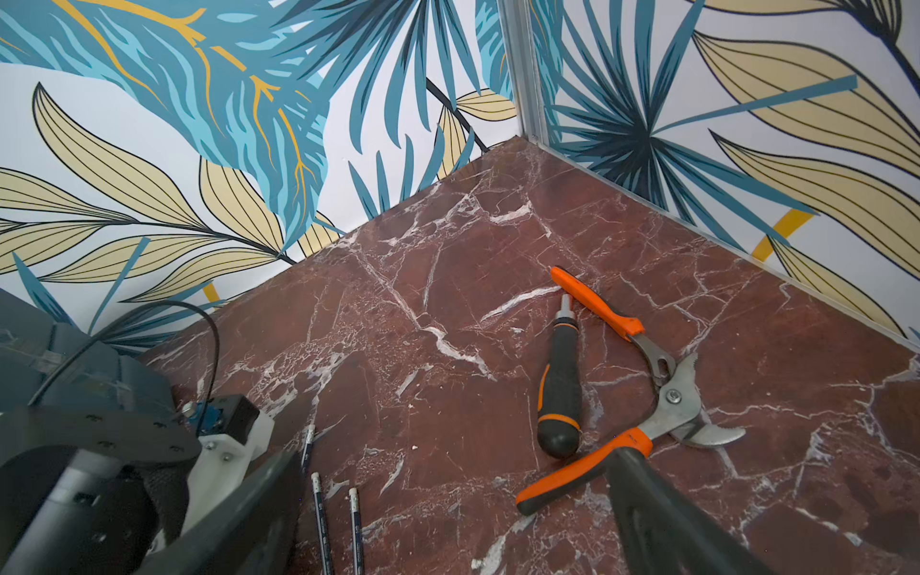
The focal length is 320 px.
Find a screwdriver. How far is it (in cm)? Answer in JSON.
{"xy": [560, 388], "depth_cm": 27.0}
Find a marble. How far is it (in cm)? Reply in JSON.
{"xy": [391, 344], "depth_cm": 40.4}
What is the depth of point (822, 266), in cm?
31.4
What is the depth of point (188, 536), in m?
0.06
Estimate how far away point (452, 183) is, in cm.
59.7
